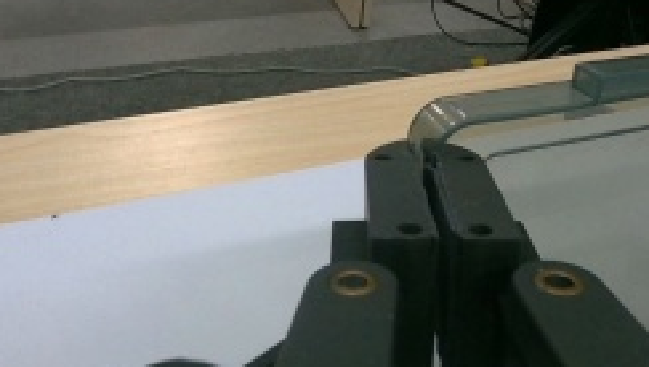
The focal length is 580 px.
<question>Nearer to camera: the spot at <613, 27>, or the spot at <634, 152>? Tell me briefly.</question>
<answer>The spot at <634, 152> is closer to the camera.</answer>
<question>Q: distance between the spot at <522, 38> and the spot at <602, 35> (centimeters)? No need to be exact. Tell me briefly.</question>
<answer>It comes to 51 cm.</answer>
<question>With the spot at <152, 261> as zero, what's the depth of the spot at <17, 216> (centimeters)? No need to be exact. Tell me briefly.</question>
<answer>Roughly 4 cm farther from the camera.</answer>
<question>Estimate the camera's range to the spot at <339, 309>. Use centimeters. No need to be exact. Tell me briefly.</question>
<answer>7 cm, roughly.</answer>
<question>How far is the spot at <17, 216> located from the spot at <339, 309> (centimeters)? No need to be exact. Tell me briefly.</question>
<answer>I get 30 cm.</answer>
